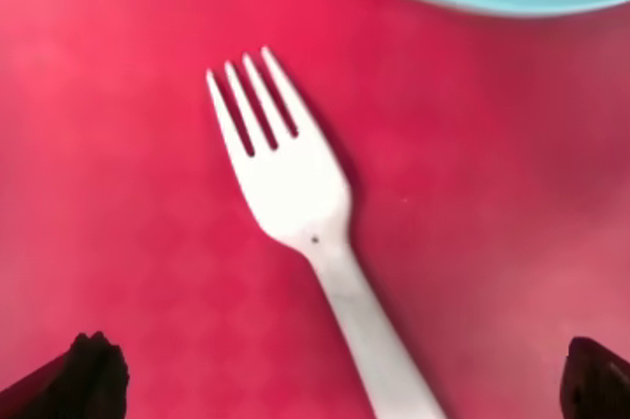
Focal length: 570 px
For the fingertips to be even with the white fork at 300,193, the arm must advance 0.068 m.
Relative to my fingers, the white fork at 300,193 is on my left.
